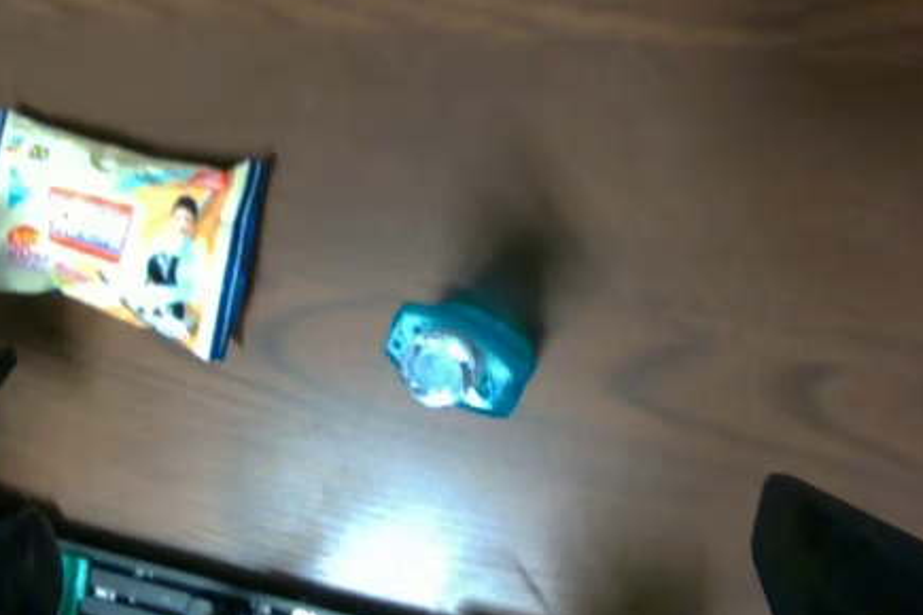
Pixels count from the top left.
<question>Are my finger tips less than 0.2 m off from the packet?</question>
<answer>Nope</answer>
